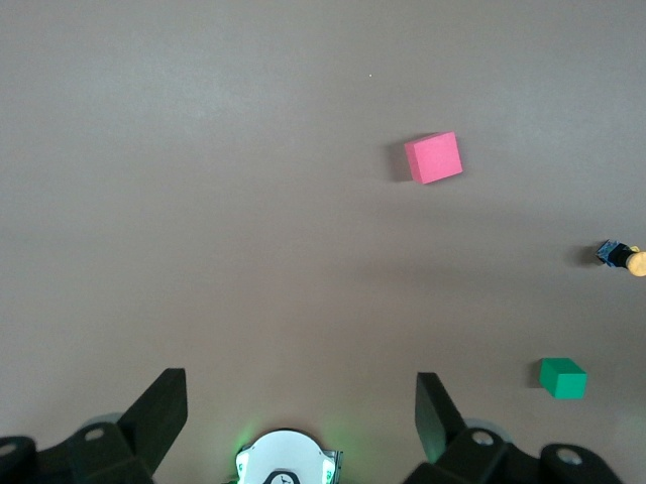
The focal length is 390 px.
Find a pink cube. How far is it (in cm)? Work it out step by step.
Pixel: (434, 155)
Opposite edges: (428, 136), (440, 179)
Size in pixels = sqrt((440 - 428)^2 + (179 - 136)^2) = 45 px
Real size ≈ 6.3 cm
Depth = focal length * real size / size in pixels = 390 * 6.3 / 45 = 54.6 cm
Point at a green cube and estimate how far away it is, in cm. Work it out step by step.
Pixel: (563, 378)
Opposite edges: (563, 358), (563, 398)
Size in pixels = 398 - 358 = 40 px
Real size ≈ 6.9 cm
Depth = focal length * real size / size in pixels = 390 * 6.9 / 40 = 67.3 cm
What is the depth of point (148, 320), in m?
0.676
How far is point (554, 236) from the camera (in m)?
0.645
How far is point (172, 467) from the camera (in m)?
0.756
